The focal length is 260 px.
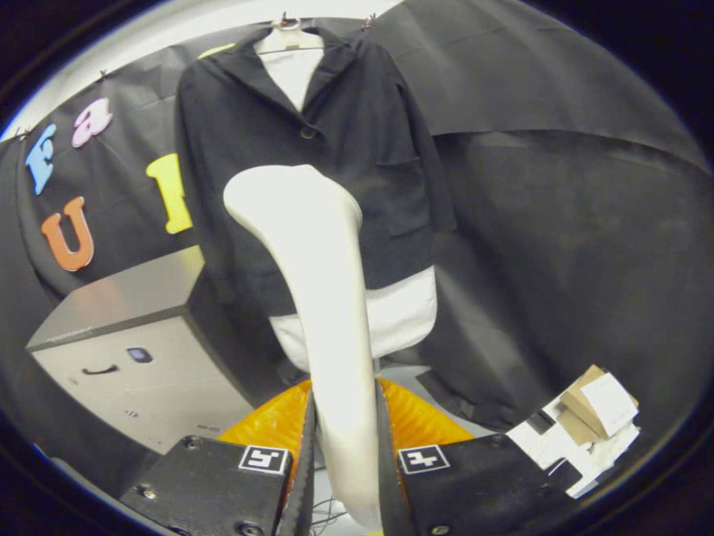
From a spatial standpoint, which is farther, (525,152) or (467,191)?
(467,191)

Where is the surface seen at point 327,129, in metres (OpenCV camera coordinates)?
(-0.047, -0.261, 0.367)

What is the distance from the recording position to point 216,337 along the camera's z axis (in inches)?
14.52

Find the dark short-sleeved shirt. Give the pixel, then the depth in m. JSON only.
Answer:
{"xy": [344, 144], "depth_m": 0.385}

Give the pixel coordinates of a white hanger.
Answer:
(288, 41)

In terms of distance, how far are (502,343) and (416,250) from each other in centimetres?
66.2

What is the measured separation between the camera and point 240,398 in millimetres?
390

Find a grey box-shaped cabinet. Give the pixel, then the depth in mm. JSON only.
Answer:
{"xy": [142, 354], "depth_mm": 288}

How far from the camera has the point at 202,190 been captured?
355 mm

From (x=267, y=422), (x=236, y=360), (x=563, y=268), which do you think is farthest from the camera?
(x=563, y=268)

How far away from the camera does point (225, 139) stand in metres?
0.312

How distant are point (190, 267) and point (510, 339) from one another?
3.218 feet

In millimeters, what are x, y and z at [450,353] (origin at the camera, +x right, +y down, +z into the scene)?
(444, 459, 1107)

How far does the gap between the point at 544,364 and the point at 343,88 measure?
1.015 metres

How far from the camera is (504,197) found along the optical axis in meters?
0.575

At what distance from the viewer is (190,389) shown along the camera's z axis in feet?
1.139

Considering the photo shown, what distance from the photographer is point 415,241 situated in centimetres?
47.0

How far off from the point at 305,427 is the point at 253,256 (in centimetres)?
34.9

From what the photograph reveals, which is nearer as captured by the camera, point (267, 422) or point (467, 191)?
point (267, 422)

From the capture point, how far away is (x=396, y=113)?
0.395 m
